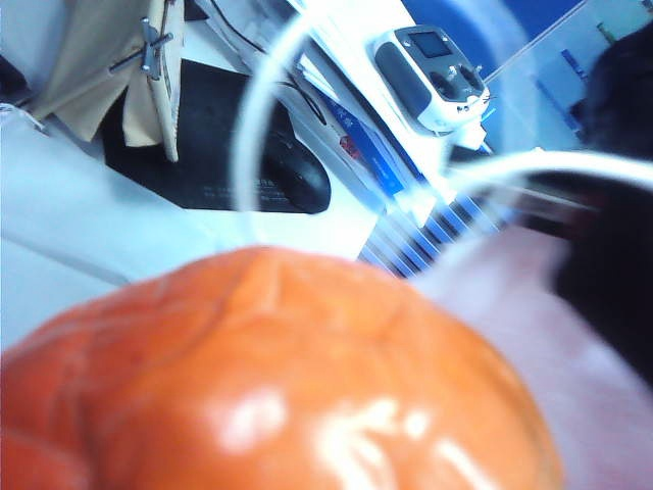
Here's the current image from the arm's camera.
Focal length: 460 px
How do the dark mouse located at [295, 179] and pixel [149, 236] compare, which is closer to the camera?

pixel [149, 236]

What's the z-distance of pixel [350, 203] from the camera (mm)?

665 millimeters

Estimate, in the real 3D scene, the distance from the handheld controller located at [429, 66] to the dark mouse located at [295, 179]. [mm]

238 millimeters

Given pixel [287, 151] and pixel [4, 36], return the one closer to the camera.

pixel [4, 36]

